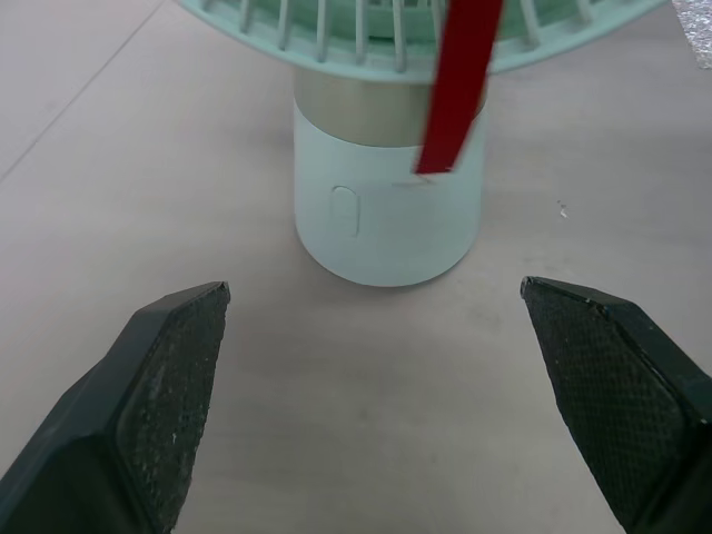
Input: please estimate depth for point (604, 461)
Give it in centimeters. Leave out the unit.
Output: 7.2
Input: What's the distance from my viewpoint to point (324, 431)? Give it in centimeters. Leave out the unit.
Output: 13.8
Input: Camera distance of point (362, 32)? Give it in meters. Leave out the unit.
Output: 0.092
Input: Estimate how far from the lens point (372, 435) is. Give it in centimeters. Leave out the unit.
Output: 13.8
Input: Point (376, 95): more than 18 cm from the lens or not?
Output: No.
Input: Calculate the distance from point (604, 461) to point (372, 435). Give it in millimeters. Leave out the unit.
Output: 78
